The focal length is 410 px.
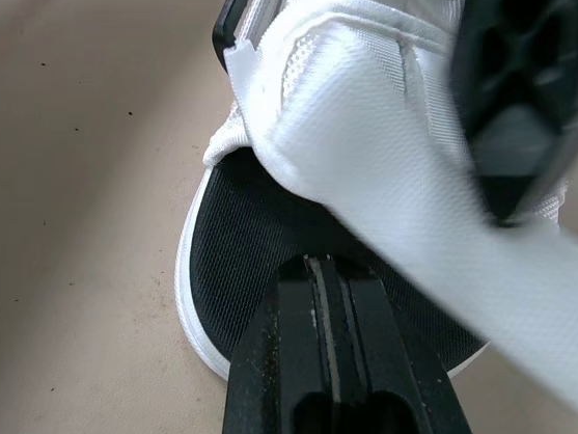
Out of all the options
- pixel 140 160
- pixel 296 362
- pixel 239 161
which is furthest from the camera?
pixel 140 160

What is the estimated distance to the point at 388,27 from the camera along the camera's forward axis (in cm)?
8.0

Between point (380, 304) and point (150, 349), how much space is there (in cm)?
6.7

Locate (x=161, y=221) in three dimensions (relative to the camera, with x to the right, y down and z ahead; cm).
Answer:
(-3.9, 0.1, 12.2)

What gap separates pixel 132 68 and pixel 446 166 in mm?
123

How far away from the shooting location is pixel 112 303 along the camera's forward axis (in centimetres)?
10.9

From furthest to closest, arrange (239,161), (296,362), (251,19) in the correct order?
1. (239,161)
2. (251,19)
3. (296,362)

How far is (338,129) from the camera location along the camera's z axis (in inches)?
2.73

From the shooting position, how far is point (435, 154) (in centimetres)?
7.0

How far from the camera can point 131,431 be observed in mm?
96

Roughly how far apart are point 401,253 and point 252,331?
29 mm

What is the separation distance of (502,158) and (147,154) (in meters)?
0.11

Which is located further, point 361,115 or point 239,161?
point 239,161

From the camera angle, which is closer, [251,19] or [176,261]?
[251,19]

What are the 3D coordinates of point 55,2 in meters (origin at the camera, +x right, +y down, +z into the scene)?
(-0.090, -0.082, 0.155)

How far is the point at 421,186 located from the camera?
0.07 meters

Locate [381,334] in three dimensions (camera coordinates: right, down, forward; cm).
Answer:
(1.4, 1.8, 6.3)

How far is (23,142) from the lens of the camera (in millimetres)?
124

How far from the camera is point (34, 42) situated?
0.472 ft

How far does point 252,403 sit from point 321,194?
0.118 feet

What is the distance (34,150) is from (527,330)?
137 mm

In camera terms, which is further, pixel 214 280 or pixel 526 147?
pixel 214 280

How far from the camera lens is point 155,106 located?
5.56 inches
